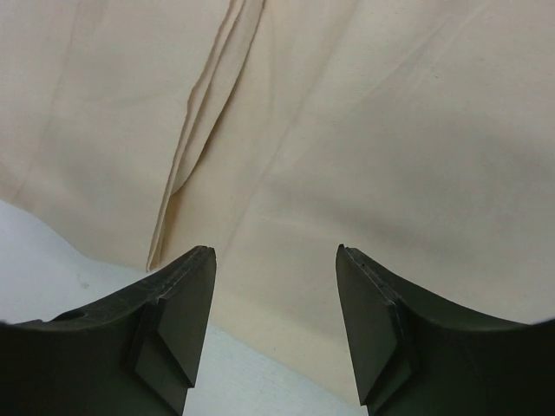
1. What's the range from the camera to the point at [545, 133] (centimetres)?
Somewhere near 20.5 cm.
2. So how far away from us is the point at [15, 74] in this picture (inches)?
Roughly 11.8 in.
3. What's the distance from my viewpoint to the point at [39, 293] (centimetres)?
36.1 cm, roughly.
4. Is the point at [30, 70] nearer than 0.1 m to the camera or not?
no
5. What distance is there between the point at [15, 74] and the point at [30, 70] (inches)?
It's about 0.7 in.
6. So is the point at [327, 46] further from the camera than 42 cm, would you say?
no
